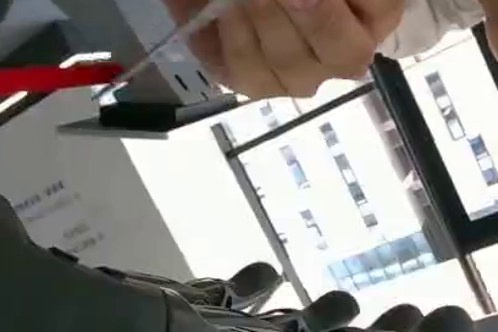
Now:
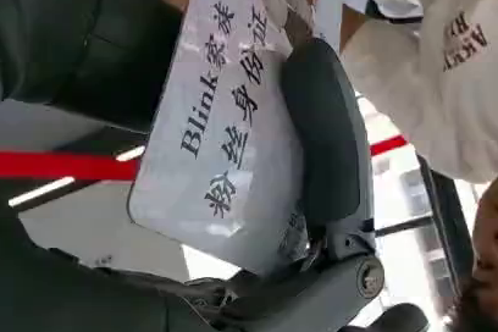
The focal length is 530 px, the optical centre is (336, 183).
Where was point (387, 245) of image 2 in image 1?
[338, 122]
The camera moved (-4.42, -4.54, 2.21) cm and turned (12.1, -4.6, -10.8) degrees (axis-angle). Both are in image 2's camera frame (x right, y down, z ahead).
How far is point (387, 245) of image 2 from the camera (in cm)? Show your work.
Match in image 1: (338, 122)
Lens distortion: small
Corrected for the turn = (338, 122) rotated by (-12.1, 4.6, 10.8) degrees = (381, 239)
Shift in x = 381 - 387 = -6 px, too small to triangulate
Estimated depth ~ 377.0 cm
